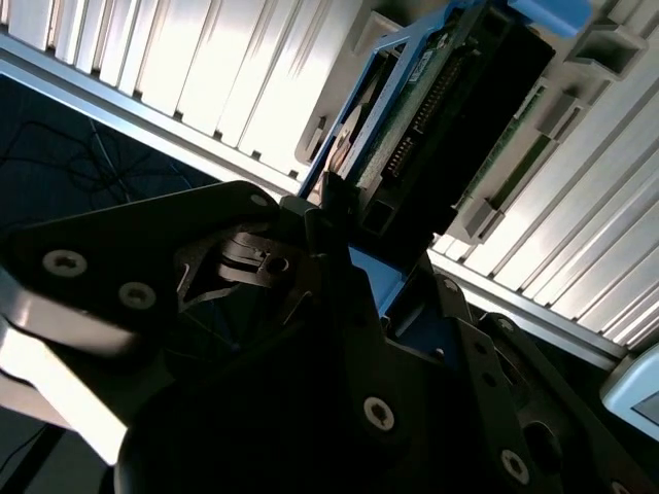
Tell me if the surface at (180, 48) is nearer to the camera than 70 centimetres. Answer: yes
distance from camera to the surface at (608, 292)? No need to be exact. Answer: Around 45 centimetres.
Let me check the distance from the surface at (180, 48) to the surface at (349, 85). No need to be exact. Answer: About 15 centimetres.
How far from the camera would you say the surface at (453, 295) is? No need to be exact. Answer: Estimated at 12 centimetres.
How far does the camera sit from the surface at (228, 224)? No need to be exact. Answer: Depth: 10 centimetres.
